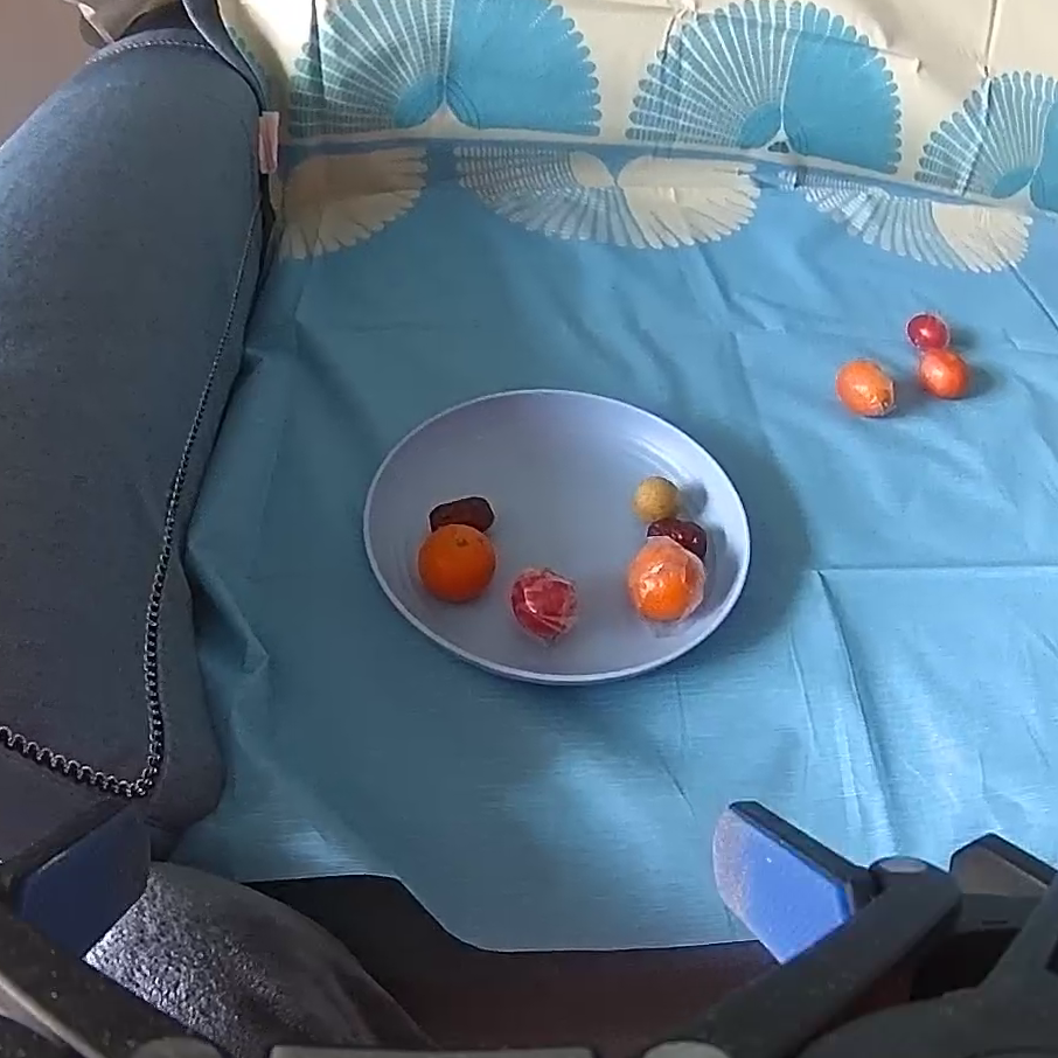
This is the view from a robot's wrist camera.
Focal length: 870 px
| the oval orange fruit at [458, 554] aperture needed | 4 cm |
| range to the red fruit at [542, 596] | 41 cm |
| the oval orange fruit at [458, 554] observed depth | 42 cm |
